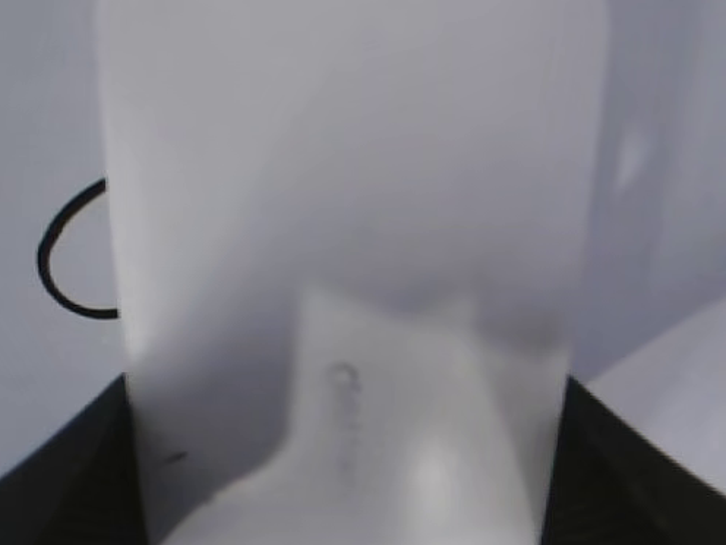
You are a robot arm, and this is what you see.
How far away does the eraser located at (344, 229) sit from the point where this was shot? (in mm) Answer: 91mm.
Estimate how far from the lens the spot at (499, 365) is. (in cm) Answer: Approximately 10.0cm.
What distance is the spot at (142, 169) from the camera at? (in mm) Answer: I'd estimate 89mm.
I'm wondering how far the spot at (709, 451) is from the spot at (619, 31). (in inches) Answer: About 3.2in, straight-line.
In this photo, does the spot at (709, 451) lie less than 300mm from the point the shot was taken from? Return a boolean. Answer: True
